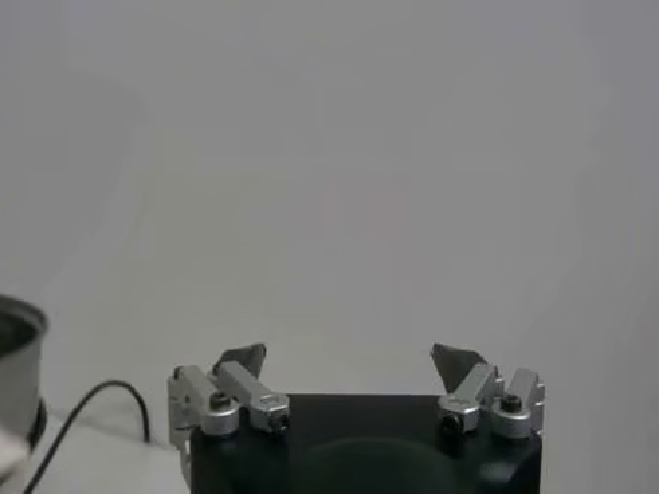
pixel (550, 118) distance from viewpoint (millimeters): 411
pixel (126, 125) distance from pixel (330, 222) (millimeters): 299
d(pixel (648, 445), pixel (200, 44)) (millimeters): 630
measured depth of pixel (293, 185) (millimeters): 492
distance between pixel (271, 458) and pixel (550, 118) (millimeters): 405
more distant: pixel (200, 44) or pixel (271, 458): pixel (200, 44)
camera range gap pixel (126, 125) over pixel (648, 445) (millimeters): 148
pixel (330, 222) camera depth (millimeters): 481
